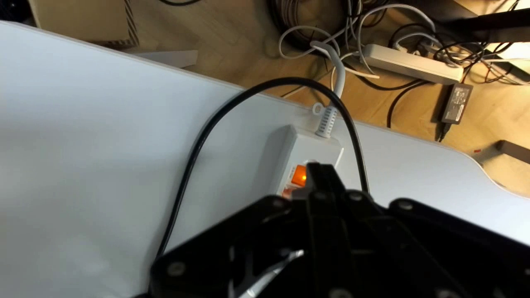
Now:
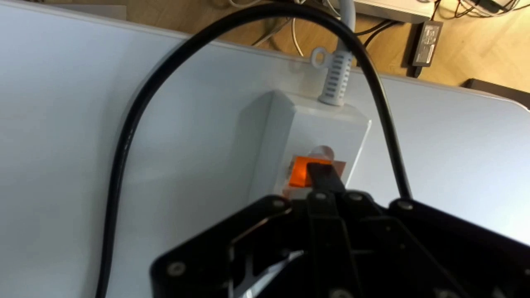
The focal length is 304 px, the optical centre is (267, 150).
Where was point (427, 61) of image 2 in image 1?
[456, 119]
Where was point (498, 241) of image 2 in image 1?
on the gripper
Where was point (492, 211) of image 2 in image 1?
hidden
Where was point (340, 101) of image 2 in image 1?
[328, 135]
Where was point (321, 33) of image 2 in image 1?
[356, 85]
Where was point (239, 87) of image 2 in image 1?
[269, 120]
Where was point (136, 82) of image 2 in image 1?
[210, 111]
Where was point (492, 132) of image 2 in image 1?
[447, 172]
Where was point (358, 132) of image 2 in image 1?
[335, 154]
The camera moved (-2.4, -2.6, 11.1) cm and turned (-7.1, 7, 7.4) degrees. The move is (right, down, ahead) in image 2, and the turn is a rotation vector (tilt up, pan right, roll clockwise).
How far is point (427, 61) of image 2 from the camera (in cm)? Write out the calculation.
In image 1: (456, 119)
Lens distortion: small
With the camera's turn undone = (456, 119) rotated by (7.1, -7, -7.4) degrees = (404, 63)
Parallax in x = 404 - 427 = -23 px
Pixels from centre = 404 - 267 = 137 px
Depth = (focal length * move right - pixels from centre * move ahead) / parallax = (304 * (-2.4) - 137 * 11.1) / (-23) = (-729.6 - 1520.7) / (-23) = -2250.3 / (-23) = 97.8 cm
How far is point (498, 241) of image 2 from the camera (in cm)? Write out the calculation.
In image 1: it moves with the camera, so can't triangulate
Depth: about 9.9 cm
